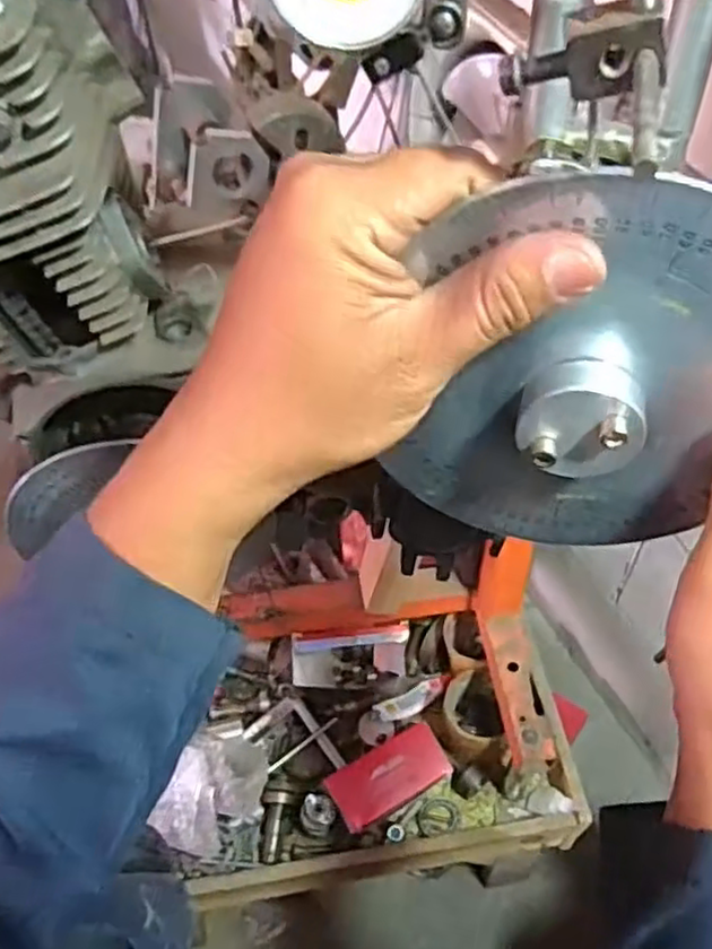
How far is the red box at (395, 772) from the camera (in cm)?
82.5
